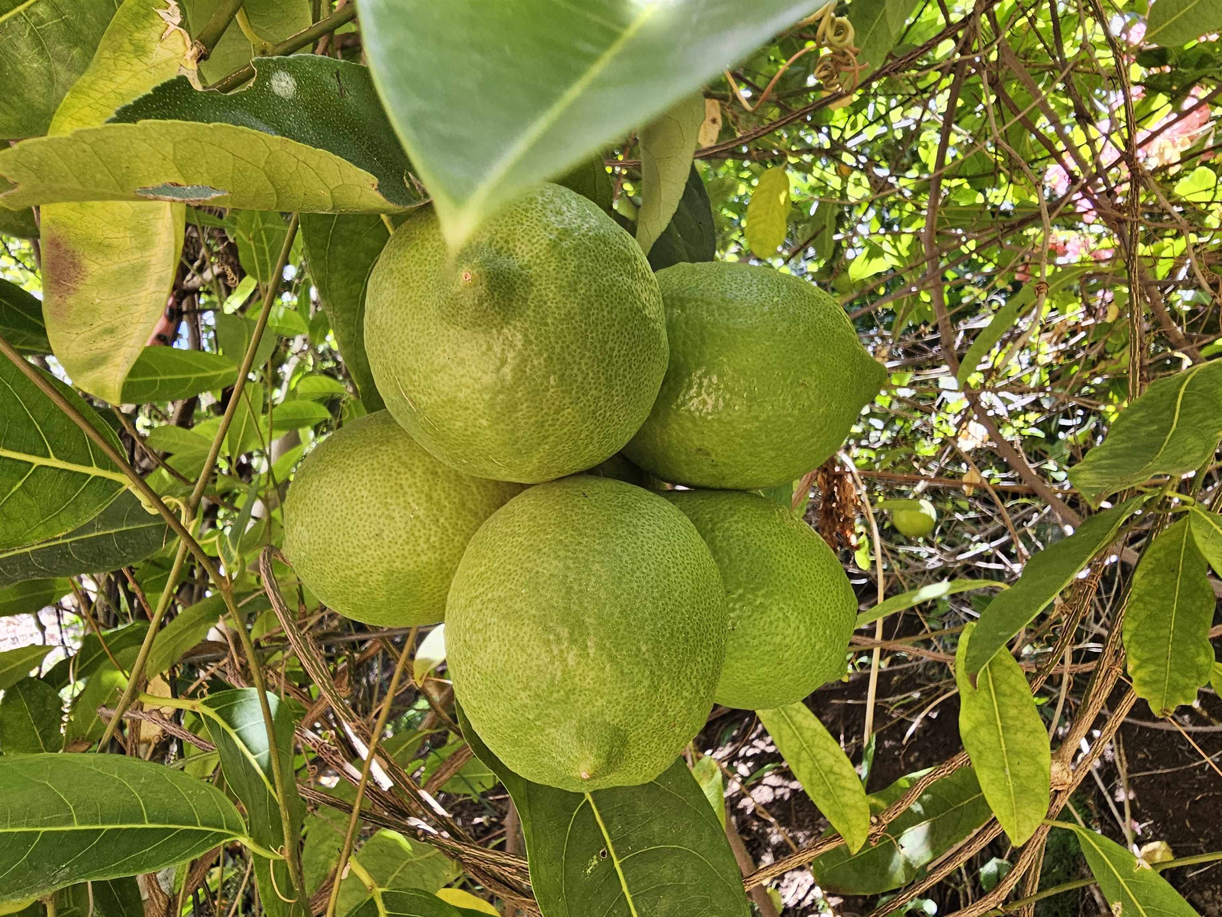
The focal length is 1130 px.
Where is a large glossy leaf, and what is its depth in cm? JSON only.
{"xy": [304, 121], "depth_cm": 24.1}
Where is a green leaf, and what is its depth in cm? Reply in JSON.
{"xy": [1003, 741], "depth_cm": 39.0}
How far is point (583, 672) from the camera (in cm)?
26.8
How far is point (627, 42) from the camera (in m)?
0.166
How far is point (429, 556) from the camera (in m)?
0.318
